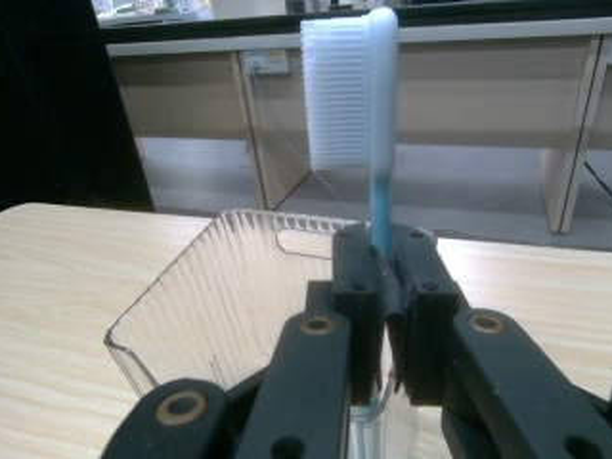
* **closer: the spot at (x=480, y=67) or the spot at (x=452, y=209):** the spot at (x=480, y=67)
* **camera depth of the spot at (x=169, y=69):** 1.70 meters
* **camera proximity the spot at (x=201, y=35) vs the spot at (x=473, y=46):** the spot at (x=201, y=35)
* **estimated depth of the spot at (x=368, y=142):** 0.09 meters
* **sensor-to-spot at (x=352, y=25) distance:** 0.09 meters
